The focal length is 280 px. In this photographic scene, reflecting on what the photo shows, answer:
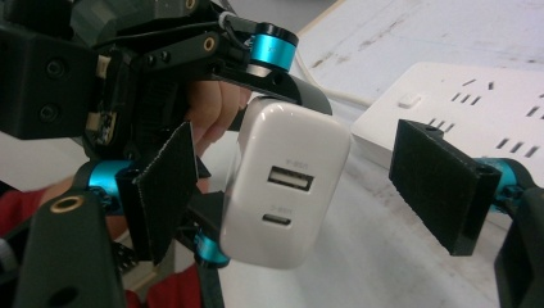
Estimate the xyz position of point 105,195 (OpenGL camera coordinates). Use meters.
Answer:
(-0.048, -0.012, -0.080)

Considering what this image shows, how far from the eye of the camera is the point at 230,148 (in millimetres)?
375

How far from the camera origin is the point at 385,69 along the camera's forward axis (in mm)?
295

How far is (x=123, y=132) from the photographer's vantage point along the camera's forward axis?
0.445 ft

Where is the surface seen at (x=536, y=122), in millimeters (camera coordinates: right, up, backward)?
(136, 16, -142)

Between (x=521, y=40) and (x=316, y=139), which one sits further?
(x=521, y=40)

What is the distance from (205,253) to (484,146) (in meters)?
0.152

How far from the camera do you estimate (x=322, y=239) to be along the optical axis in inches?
7.89

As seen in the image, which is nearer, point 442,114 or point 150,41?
point 150,41

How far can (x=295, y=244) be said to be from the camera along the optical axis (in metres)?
0.087

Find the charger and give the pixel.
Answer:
[289,186]

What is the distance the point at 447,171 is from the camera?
0.083 metres

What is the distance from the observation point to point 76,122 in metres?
0.135

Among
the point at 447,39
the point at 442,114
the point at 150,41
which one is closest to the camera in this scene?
the point at 150,41

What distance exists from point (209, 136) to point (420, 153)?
0.128m

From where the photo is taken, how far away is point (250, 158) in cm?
8.1

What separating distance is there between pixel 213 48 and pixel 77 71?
0.073 meters

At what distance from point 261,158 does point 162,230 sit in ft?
0.118
